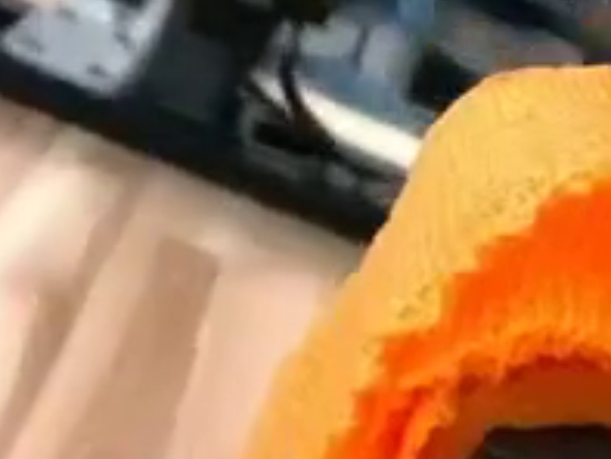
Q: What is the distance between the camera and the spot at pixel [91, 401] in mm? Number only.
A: 367
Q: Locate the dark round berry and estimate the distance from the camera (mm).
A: dark round berry not found
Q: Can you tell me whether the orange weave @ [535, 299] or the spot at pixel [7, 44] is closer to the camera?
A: orange weave @ [535, 299]
